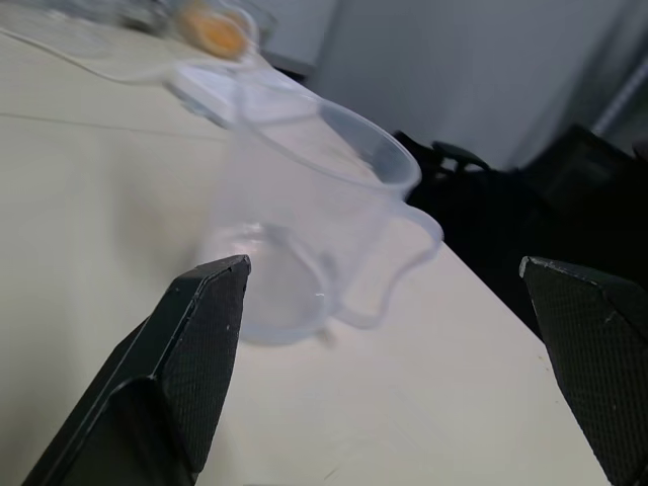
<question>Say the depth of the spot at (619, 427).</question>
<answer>~6.8 cm</answer>
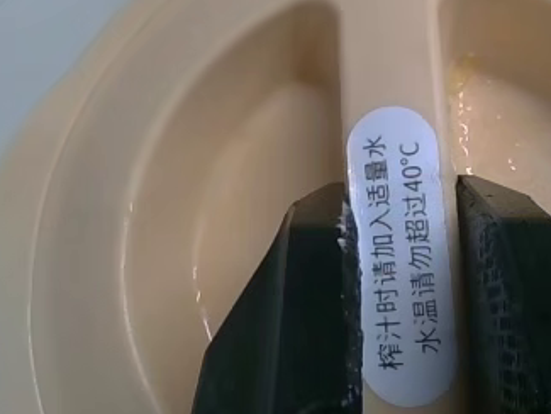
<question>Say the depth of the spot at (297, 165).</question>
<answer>~12.0 cm</answer>
